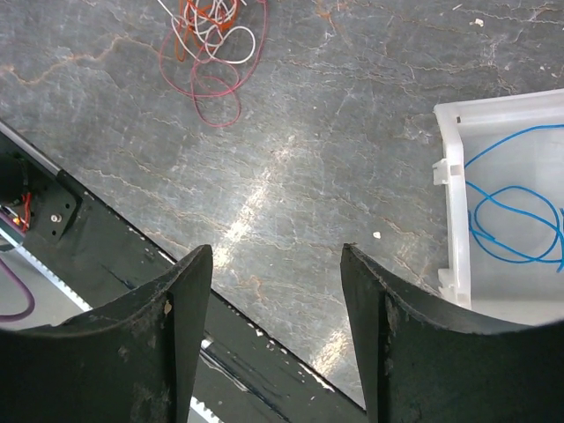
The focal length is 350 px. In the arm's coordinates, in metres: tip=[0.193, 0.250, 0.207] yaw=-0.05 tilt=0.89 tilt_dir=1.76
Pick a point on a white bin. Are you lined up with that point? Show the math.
White bin: at (455, 176)
Going straight down, the gripper lands at: (332, 225)
Error right in the image: about 0.093 m
Error up in the image: about 0.040 m
Image right, in the arm's axes = (cos(yaw), sin(yaw)) = (cos(-0.05), sin(-0.05)) = (0.999, -0.050)
Image up, in the arm's axes = (-sin(yaw), cos(yaw)) = (0.050, 0.999)
Move = error right * image right + error up * image up = 0.093 * (0.999, -0.050) + 0.040 * (0.050, 0.999) = (0.095, 0.035) m
New position = tip + move = (0.193, 0.250) + (0.095, 0.035) = (0.288, 0.285) m
Distance to move = sqrt(0.095^2 + 0.035^2) = 0.101 m
Lined up (within 0.02 m)? 0.101 >= 0.02, so no
